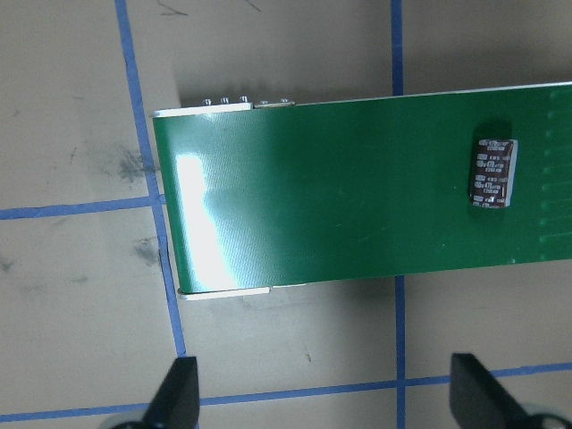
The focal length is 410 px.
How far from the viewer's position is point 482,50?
384mm

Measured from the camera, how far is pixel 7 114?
1.257 ft

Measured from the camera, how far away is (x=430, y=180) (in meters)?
0.348

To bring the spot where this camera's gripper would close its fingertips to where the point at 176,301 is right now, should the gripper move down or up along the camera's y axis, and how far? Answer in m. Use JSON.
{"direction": "down", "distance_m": 0.035}

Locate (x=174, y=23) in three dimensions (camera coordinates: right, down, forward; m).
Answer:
(-0.103, -0.170, 0.368)

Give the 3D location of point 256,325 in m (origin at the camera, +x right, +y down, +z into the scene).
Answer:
(-0.037, 0.122, 0.450)

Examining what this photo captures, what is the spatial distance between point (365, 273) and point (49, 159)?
1.040 feet

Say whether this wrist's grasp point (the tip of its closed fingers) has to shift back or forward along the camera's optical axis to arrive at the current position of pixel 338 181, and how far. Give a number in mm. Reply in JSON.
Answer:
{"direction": "forward", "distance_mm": 185}

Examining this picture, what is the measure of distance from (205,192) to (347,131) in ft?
0.417

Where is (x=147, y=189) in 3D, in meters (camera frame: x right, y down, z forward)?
(-0.140, -0.024, 0.406)

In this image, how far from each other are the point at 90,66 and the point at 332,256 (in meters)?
0.277

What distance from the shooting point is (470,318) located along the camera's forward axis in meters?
0.458

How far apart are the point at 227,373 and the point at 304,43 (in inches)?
14.00

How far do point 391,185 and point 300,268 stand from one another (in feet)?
0.345

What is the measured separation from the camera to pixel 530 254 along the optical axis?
14.44 inches

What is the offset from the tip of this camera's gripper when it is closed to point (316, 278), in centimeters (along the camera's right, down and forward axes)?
(1.2, -0.2, 20.4)

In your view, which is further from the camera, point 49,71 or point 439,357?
point 439,357

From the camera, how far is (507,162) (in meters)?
0.332

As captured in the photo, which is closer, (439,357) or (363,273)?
(363,273)

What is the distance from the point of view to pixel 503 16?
0.377 metres

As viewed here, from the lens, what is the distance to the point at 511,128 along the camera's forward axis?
0.341 metres

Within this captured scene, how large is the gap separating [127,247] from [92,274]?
49mm

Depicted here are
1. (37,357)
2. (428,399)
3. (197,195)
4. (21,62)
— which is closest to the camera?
(197,195)

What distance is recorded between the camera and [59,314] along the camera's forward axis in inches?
17.25

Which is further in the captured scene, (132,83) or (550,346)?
(550,346)

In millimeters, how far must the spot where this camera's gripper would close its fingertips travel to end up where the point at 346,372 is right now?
336

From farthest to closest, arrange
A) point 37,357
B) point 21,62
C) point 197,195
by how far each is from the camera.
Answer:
point 37,357, point 21,62, point 197,195
